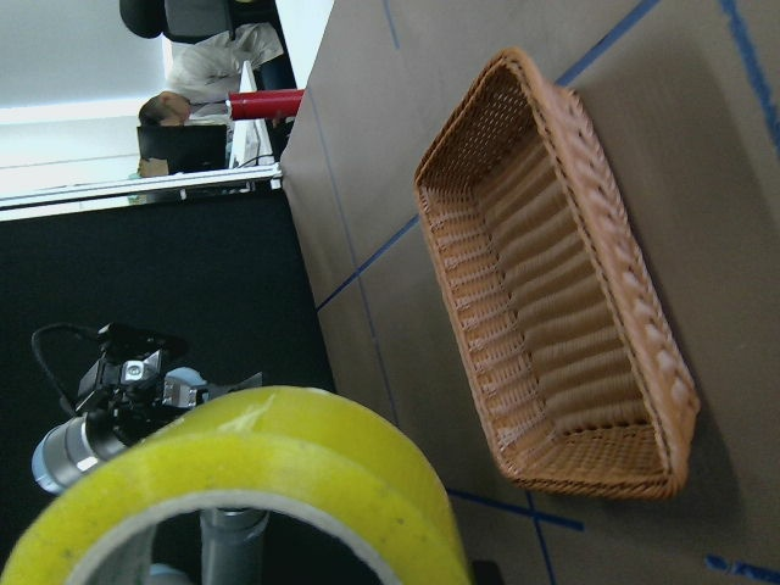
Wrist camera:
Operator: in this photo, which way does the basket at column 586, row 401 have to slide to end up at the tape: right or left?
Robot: left
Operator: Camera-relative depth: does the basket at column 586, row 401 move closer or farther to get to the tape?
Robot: closer
